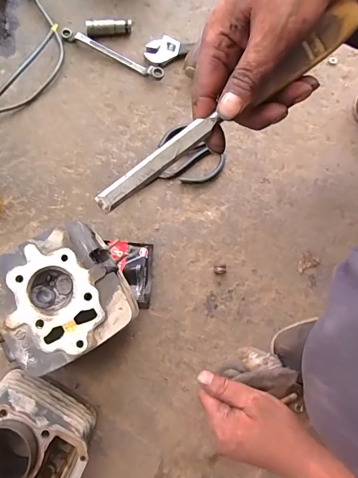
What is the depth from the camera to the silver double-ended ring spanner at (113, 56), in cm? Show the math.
Edges: (61, 31), (162, 77)
Physical size parallel to the image plane ≈ 18.8 cm
Apparent size = √((162 − 61)² + (77 − 31)²) = 111 px
Focal length ≈ 360 px
Depth = focal length × physical size ÷ apparent size = 360 × 18.8 ÷ 111 = 61.0 cm
